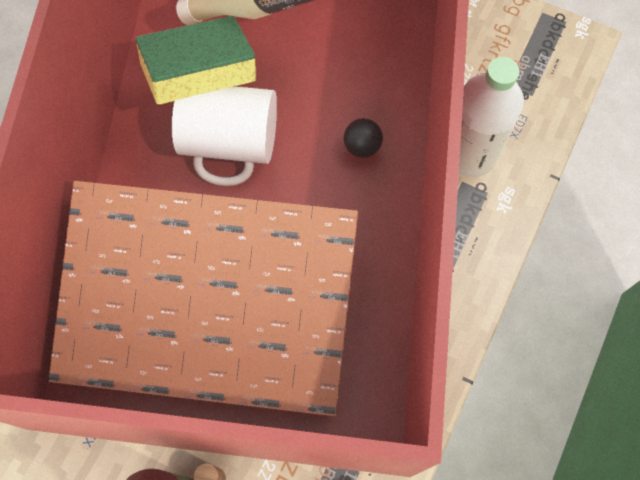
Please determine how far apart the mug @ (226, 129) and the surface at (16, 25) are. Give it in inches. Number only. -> 53.1
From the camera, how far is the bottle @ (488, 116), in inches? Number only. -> 29.6
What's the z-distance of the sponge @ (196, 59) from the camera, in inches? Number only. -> 30.5
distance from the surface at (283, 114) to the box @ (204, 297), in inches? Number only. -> 10.8
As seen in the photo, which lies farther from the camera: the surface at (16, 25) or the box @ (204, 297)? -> surface at (16, 25)
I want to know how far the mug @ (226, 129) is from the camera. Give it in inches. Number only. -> 31.1
